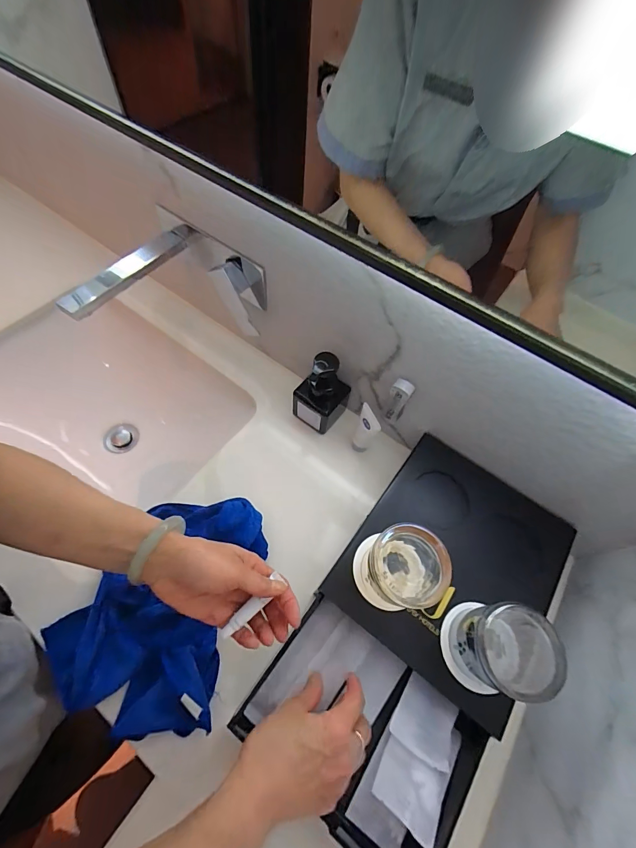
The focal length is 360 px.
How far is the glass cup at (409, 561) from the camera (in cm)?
38.8
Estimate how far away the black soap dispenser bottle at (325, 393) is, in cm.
54.3
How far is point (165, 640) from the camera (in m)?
0.42
